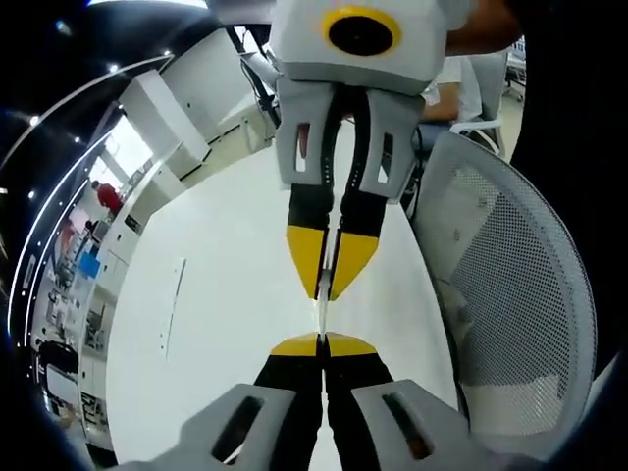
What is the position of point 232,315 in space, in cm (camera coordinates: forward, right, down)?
(36.0, -17.2, 14.9)

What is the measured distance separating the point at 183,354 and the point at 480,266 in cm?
57.5

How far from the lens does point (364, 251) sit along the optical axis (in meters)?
0.129

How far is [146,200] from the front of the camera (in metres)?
2.239

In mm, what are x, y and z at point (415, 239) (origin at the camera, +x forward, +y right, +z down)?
(320, 156, 2)

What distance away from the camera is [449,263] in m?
0.257

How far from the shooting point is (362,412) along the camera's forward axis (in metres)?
0.049

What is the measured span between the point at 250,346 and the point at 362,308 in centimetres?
20.0

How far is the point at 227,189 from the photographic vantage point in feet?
2.189

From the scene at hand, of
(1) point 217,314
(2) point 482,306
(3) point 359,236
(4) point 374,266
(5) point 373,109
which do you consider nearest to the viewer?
(5) point 373,109

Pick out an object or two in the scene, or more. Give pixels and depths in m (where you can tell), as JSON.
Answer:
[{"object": "white mesh office chair", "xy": [510, 285]}, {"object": "clear zip bag", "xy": [323, 316]}, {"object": "white table", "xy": [226, 294], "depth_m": 0.394}, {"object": "thin pale strip", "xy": [172, 304], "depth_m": 0.441}]

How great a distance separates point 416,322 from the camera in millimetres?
247

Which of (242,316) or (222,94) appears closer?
(242,316)

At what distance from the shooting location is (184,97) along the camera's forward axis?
2982mm

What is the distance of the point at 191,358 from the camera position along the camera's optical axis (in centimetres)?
32.7

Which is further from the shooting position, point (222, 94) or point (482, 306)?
point (222, 94)

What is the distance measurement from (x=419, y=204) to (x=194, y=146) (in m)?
4.336

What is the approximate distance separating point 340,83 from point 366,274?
0.273 m
